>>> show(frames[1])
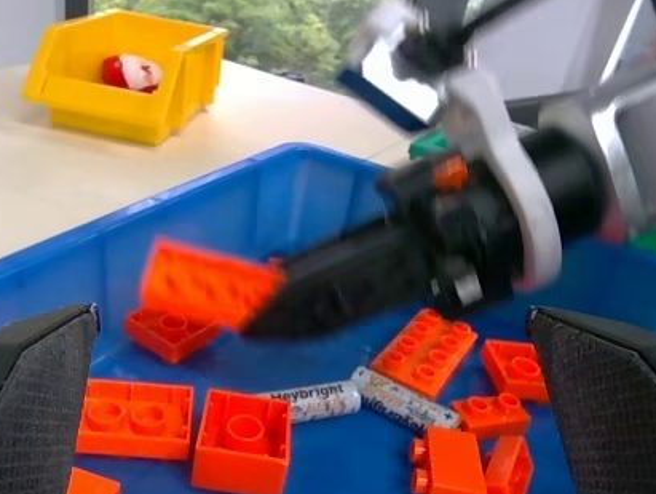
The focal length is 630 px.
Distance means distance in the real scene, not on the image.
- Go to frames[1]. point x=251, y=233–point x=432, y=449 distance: 16.6 centimeters
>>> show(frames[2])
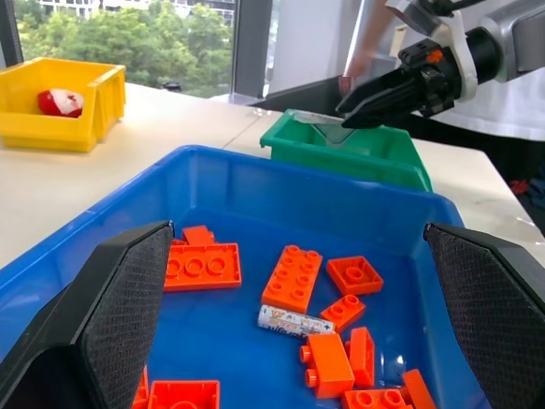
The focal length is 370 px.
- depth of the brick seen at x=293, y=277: 26.2 centimeters
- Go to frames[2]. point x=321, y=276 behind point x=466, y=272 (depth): 19.8 centimeters
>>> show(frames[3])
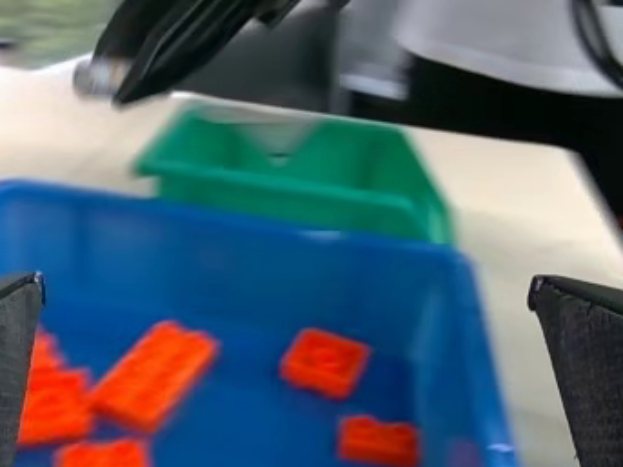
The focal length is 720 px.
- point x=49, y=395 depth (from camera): 27.2 centimeters
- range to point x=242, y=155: 47.8 centimeters
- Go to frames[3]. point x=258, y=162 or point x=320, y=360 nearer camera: point x=320, y=360
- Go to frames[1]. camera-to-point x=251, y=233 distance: 34.9 centimeters
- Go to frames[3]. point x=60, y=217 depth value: 34.2 centimeters
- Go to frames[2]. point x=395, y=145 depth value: 40.6 centimeters
